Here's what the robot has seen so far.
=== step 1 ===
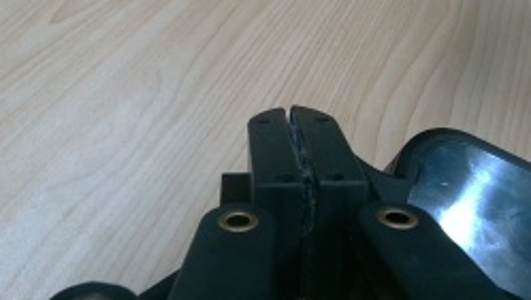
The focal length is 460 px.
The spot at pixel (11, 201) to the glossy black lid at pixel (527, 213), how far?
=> It comes to 18.3 cm.
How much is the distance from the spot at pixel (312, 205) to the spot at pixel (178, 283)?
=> Around 3.3 cm, point to point.
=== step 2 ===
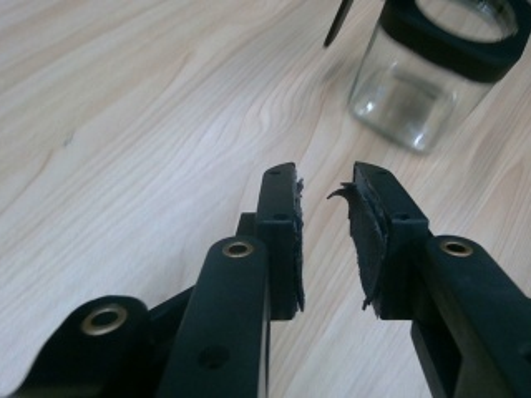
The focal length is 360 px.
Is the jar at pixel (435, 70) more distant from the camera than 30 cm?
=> no
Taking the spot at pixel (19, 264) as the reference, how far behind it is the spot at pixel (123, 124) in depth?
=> Looks like 4.5 cm.
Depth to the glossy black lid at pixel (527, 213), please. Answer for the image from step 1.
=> About 11.9 cm.
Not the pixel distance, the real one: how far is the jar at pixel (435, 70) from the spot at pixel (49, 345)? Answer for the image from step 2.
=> They're about 19.9 cm apart.
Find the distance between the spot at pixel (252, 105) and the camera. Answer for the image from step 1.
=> Roughly 23.1 cm.
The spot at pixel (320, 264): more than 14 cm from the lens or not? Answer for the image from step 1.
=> no
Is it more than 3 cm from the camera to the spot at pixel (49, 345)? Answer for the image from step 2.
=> yes
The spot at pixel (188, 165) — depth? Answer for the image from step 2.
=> 22.1 cm from the camera.
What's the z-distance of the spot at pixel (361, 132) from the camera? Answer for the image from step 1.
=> Estimated at 23.5 cm.
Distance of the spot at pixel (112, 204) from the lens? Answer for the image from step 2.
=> I'd estimate 20.5 cm.
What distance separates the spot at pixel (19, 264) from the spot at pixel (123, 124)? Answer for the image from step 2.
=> Around 9.5 cm, point to point.
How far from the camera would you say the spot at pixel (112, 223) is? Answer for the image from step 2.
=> About 20.0 cm from the camera.
